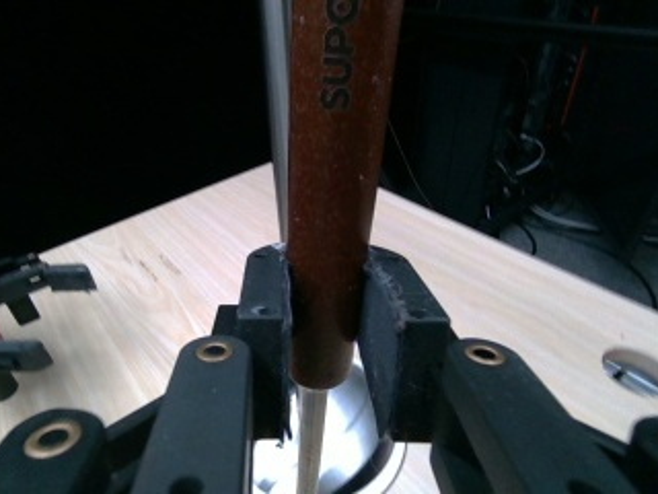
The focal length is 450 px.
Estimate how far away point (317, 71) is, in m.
0.072
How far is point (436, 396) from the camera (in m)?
0.074
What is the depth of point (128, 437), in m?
0.064
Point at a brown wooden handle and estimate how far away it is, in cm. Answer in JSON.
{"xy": [344, 29], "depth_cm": 6.8}
